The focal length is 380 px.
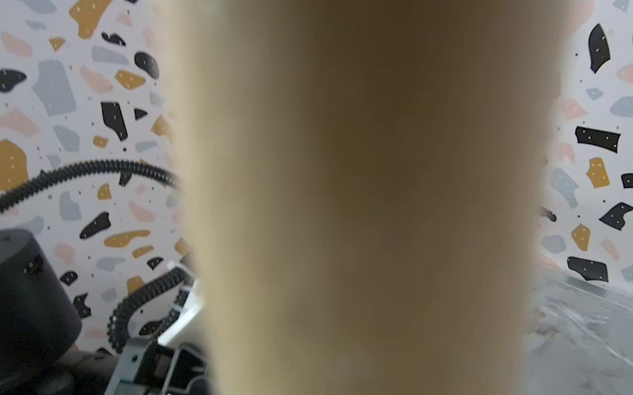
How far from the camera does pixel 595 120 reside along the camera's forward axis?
1.452 feet

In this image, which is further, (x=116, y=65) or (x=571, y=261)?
(x=116, y=65)

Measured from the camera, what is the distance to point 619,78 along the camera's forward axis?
0.41 m

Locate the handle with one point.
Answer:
[361, 165]

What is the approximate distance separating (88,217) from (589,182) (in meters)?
0.75

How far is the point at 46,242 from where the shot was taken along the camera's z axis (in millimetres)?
634

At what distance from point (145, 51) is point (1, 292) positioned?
0.54 m

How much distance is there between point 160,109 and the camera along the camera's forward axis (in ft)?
2.24

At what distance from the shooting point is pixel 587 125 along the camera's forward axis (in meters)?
0.45

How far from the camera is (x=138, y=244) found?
705 millimetres

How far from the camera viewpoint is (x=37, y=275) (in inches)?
8.55

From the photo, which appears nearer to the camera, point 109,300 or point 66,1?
point 66,1

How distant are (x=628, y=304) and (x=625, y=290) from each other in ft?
0.09

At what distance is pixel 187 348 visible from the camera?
18.7 cm

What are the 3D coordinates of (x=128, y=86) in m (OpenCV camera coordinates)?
(-0.288, -0.163, 0.654)

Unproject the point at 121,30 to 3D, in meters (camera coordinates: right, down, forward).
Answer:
(-0.289, -0.236, 0.635)

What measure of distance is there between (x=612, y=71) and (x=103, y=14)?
69.8 cm

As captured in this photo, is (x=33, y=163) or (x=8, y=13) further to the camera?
(x=33, y=163)
